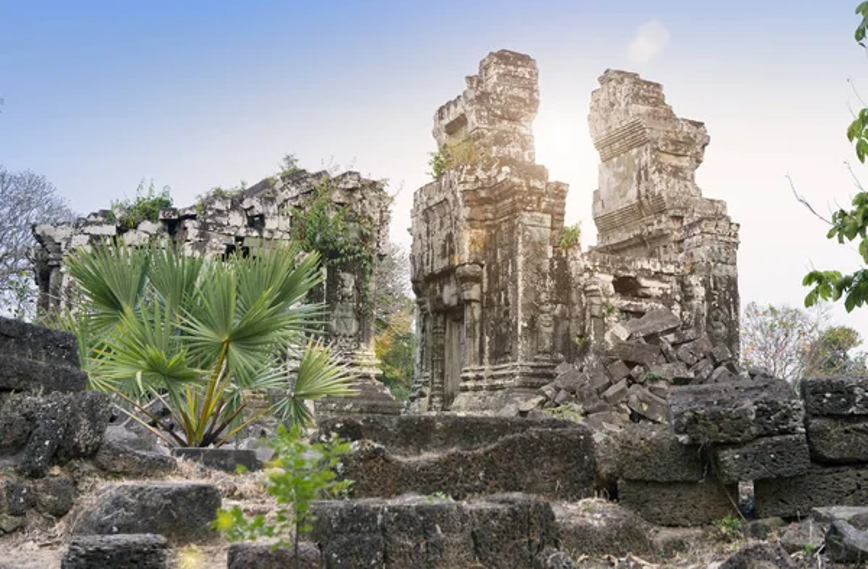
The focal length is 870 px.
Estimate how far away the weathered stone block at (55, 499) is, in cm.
534.0
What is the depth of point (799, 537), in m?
5.05
